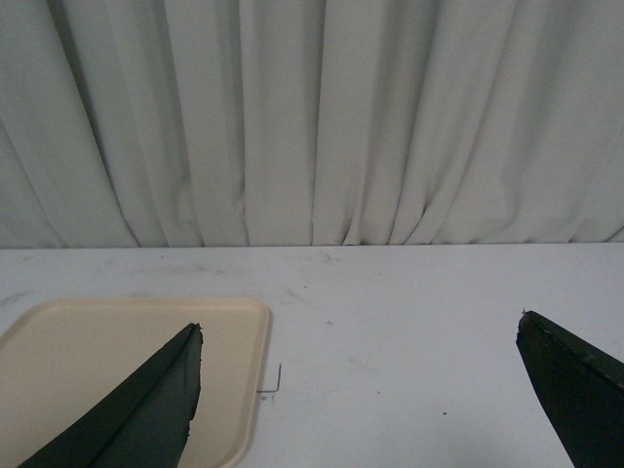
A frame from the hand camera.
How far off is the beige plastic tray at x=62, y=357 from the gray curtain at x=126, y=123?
The actual distance between the gray curtain at x=126, y=123 and the beige plastic tray at x=62, y=357 is close to 29.3 cm.
